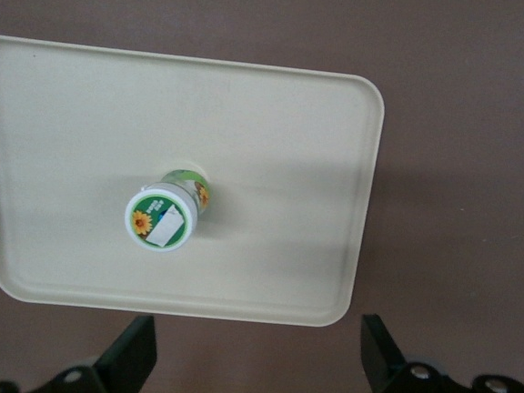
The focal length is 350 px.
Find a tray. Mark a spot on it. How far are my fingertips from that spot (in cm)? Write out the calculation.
Where the fingertips would meet: pixel (259, 317), depth ≈ 15.5 cm
Tray: pixel (88, 123), depth ≈ 33.5 cm
Ahead = object depth - fingertip depth = 33.5 - 15.5 = 18.0 cm
Right of the fingertips ≈ -17.6 cm
Down from the fingertips ≈ -12.4 cm
Straight-line distance = sqrt(ahead^2 + right^2 + down^2) = sqrt(18.0^2 + (-17.6)^2 + (-12.4)^2) = 28.1 cm
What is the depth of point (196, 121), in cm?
33.7
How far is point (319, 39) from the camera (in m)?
0.32
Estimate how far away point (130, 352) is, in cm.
11.6
